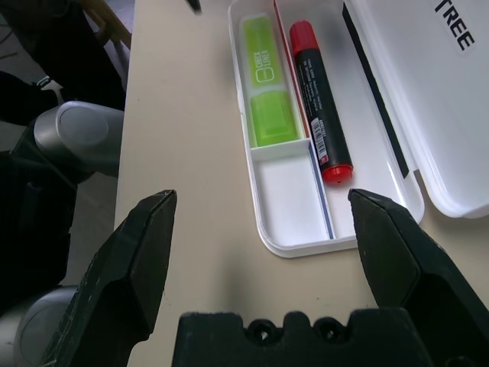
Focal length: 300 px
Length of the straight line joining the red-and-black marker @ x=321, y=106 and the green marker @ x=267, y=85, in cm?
~3.8 centimeters

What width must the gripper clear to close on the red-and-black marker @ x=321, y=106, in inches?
~0.7 inches

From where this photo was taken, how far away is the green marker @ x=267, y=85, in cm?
~19.4 centimeters

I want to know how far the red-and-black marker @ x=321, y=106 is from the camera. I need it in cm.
~17.9 centimeters

